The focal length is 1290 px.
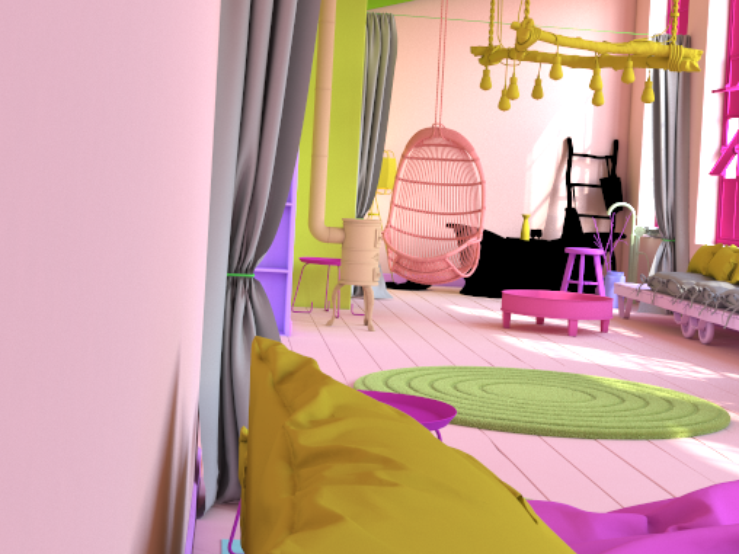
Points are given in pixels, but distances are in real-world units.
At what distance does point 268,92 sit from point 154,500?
2.97m

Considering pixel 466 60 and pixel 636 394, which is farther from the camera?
pixel 466 60

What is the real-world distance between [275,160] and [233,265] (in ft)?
1.32

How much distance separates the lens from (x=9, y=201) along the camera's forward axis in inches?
16.9

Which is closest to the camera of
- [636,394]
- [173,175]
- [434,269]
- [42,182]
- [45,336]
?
[42,182]

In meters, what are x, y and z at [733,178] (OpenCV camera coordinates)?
(3.36, -0.93, 12.28)

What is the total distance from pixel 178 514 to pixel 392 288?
442 inches

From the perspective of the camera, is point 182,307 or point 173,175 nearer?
point 173,175

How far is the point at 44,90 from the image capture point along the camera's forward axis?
1.62 ft

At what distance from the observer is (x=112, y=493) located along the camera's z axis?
0.94 meters

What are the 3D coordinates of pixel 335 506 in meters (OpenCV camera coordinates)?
(-0.04, 0.23, 1.33)

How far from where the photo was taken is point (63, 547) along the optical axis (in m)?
0.65

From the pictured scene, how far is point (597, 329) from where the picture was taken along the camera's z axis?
1094cm

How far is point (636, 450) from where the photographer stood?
579 cm

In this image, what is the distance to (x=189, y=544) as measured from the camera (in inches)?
137

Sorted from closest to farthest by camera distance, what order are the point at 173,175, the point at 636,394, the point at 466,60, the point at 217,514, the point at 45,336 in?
the point at 45,336
the point at 173,175
the point at 217,514
the point at 636,394
the point at 466,60

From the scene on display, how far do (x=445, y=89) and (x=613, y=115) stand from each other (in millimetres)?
1907

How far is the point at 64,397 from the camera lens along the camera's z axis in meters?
0.62

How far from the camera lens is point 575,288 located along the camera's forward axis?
13.6 meters

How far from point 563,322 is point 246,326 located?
7233 millimetres

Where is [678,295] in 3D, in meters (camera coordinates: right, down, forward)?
(2.44, 0.14, 10.57)

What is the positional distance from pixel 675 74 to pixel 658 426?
7376 millimetres

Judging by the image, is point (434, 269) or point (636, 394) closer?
point (636, 394)
